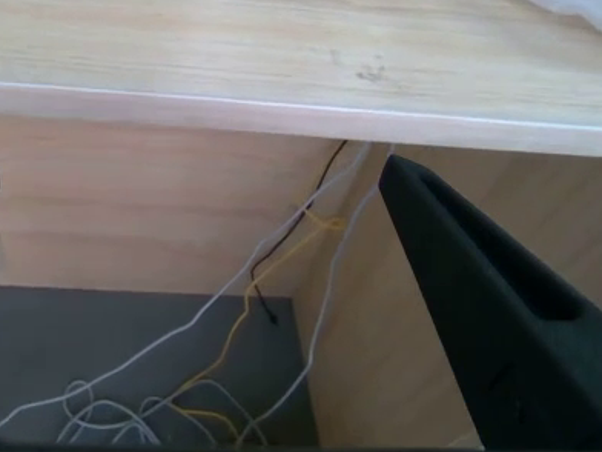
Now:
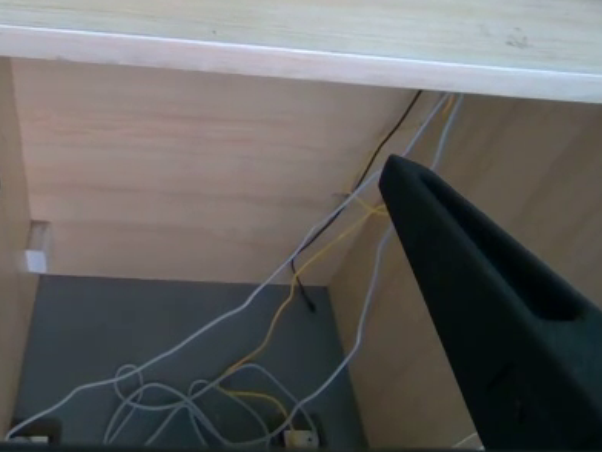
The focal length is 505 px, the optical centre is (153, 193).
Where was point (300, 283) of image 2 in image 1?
[260, 294]
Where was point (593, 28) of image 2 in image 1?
[469, 54]
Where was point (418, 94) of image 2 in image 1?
hidden
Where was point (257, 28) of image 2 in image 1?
[48, 61]
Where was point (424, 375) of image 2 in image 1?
[374, 398]
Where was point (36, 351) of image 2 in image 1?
out of view
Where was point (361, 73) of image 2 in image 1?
[165, 114]
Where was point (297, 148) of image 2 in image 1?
[245, 159]
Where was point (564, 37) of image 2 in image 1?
[430, 66]
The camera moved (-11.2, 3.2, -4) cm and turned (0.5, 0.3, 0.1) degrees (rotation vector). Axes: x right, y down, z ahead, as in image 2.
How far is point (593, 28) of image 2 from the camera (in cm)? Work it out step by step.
In image 1: (469, 54)
Lens distortion: too large to triangulate
Estimated depth ≈ 33.4 cm
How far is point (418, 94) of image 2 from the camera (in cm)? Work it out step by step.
In image 1: hidden, so can't triangulate
Estimated depth ≈ 86.4 cm
